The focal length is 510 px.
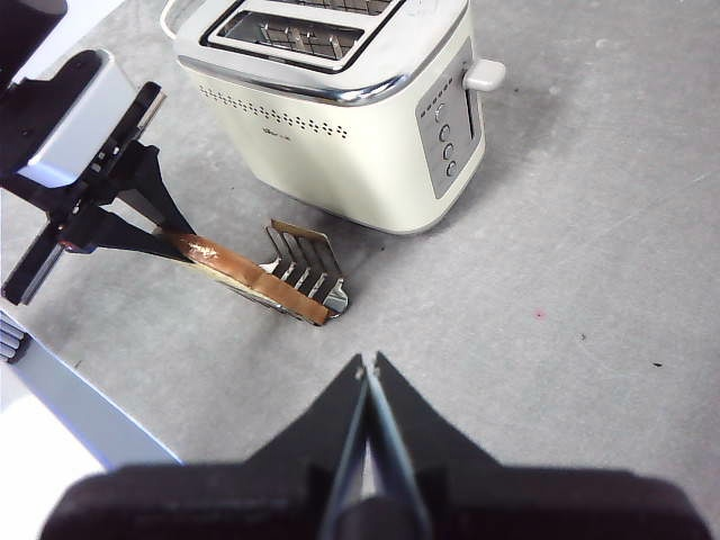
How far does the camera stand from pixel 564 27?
1.902 ft

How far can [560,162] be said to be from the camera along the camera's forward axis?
19.06 inches

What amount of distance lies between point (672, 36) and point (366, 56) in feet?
1.241

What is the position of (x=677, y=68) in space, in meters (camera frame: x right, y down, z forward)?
(0.308, -0.200, 0.507)

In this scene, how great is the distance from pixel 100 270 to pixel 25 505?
0.787ft

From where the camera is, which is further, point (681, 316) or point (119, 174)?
point (681, 316)

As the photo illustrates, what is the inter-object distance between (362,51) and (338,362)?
247 mm

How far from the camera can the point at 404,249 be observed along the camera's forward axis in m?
0.478

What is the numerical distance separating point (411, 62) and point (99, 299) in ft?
1.353

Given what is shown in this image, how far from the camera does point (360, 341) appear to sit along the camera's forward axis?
44.0cm

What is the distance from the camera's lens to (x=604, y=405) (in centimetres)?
36.3

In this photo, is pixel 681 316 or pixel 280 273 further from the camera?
pixel 280 273

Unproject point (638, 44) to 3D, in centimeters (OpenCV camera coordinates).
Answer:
(28.4, -23.6, 53.7)

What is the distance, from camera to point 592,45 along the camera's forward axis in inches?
21.80

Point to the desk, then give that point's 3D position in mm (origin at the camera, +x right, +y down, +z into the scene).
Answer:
(585, 282), at (176, 12, 415)

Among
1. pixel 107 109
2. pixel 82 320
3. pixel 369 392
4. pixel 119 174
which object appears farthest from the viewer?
pixel 82 320

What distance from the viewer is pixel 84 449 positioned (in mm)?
459

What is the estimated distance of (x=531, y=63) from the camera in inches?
22.17
